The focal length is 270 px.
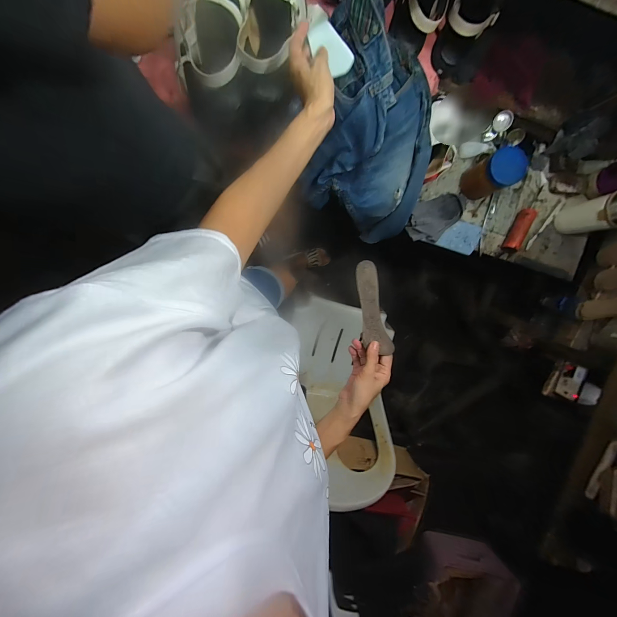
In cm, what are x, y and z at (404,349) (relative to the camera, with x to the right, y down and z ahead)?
(51.5, 22.4, 147.6)

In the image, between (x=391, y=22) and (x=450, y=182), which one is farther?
(x=450, y=182)

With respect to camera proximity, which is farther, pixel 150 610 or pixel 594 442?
pixel 594 442

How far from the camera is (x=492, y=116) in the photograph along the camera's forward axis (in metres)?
0.65

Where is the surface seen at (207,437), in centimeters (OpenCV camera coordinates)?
(-4.7, 6.0, 12.8)

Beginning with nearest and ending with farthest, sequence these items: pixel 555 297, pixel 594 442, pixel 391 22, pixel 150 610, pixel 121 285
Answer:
1. pixel 150 610
2. pixel 121 285
3. pixel 391 22
4. pixel 594 442
5. pixel 555 297

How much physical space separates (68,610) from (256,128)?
615 millimetres

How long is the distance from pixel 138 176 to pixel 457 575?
1.35m

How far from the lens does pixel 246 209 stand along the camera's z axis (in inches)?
13.10

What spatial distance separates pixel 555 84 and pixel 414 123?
0.51 m

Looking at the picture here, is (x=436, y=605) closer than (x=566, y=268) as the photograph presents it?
No

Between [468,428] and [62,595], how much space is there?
149.7 centimetres

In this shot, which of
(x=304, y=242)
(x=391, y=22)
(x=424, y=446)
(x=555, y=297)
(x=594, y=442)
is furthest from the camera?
(x=424, y=446)

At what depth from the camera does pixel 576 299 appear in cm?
76.6

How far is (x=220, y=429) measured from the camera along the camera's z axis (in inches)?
5.40

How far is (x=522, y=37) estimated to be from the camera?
23.02 inches

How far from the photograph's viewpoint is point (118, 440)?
9.5cm

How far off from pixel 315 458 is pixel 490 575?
1.17m

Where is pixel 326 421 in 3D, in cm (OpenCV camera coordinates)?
(2.8, 18.1, 43.9)

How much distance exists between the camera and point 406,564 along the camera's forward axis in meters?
0.85

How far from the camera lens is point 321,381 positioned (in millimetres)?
972

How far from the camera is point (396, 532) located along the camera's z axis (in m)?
0.79

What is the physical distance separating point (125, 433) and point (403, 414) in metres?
1.56
